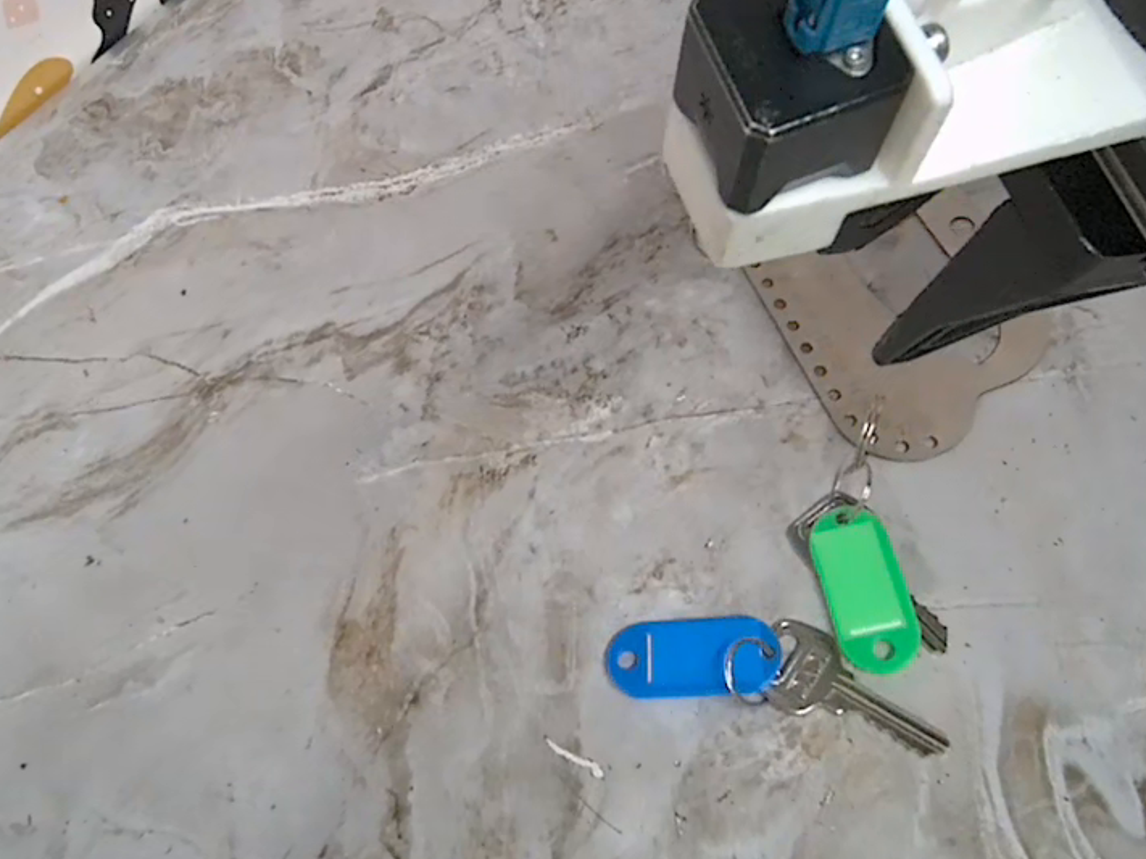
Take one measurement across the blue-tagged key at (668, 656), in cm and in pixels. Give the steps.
True size ~ 4.9 cm
Edges: (606, 655), (782, 660)
Size in pixels = sqrt((782 - 606)**2 + (660 - 655)**2) = 176 px
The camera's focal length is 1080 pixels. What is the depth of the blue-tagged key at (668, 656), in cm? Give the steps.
Distance from the camera = focal length * true size / size in pixels = 1080 * 4.9 / 176 = 30.1 cm
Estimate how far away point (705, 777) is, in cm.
29.3
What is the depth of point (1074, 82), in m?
0.207
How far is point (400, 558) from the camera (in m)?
0.351
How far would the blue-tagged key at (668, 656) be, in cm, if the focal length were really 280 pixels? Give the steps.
Distance from the camera = focal length * true size / size in pixels = 280 * 4.9 / 176 = 7.8 cm
